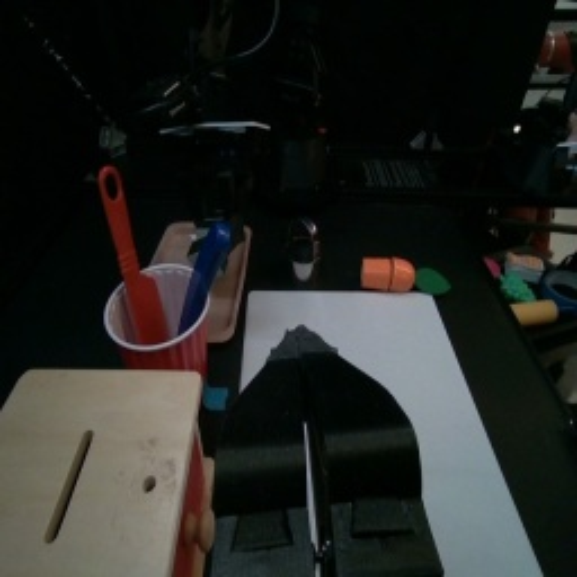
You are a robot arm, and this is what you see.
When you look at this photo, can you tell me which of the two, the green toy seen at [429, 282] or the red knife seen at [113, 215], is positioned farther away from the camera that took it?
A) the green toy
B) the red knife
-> A
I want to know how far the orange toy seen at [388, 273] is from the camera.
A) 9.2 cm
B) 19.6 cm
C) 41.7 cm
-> C
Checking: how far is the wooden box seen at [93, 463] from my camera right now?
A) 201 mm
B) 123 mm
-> A
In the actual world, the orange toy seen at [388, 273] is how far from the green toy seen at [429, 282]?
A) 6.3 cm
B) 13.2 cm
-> A
